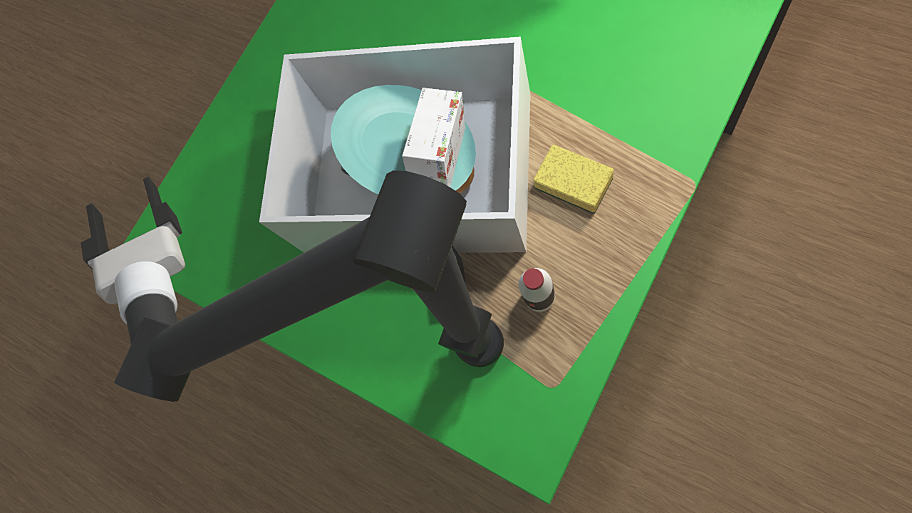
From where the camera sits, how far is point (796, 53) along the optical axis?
2.029 meters

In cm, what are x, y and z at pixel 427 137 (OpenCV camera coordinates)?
(-4.2, -17.4, 92.6)

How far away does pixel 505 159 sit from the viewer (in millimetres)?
1118

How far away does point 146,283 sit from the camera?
2.136 feet

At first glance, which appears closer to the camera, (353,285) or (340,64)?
(353,285)

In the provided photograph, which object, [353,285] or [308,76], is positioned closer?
[353,285]

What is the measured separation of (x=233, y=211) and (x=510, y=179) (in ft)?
1.894

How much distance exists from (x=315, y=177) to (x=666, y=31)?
2.247ft

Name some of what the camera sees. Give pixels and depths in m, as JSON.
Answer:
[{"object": "sponge", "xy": [573, 179], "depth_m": 1.046}]

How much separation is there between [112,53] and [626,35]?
7.596ft

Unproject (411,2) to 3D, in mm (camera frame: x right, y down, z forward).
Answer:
(-88, -505, 1260)

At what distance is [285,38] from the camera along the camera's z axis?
129.8 centimetres

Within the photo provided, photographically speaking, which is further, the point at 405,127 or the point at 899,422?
the point at 899,422

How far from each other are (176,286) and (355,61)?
536 millimetres

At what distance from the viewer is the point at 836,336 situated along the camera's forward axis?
69.80 inches

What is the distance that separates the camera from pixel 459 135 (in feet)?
3.276

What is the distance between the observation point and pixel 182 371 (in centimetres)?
58.4

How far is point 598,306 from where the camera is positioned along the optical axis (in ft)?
3.335
